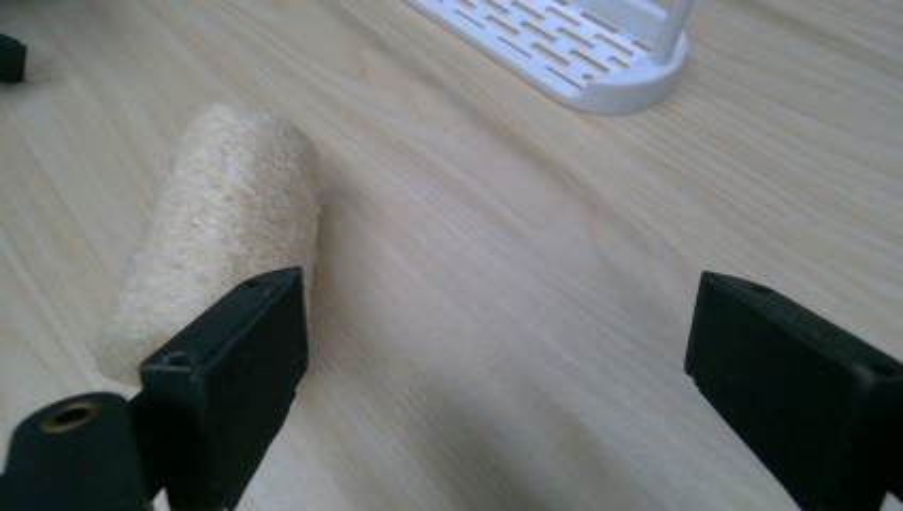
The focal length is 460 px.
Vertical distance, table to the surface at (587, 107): 0.0cm
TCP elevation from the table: 4.2cm
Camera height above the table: 14.4cm
